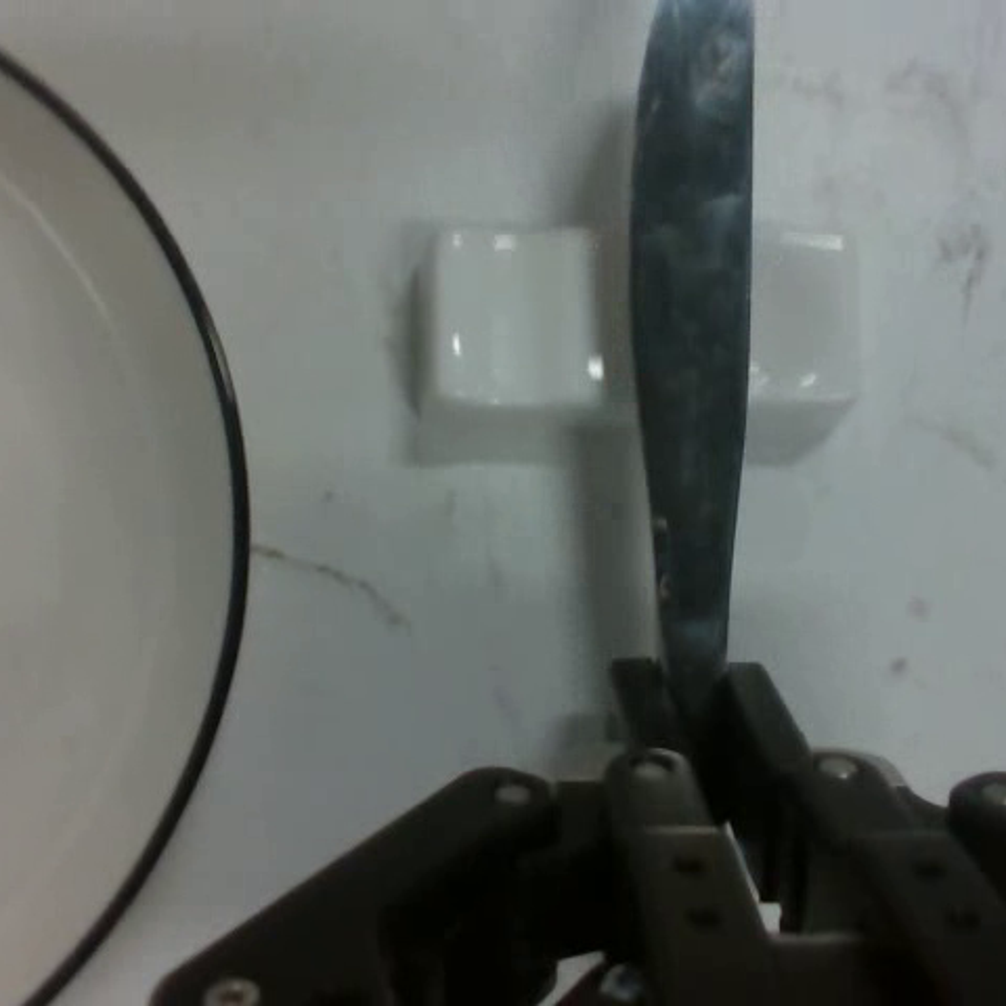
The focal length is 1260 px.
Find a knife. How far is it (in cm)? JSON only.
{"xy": [692, 376], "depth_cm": 17.5}
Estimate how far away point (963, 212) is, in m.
0.229
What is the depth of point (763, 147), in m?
0.229
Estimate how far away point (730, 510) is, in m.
0.177
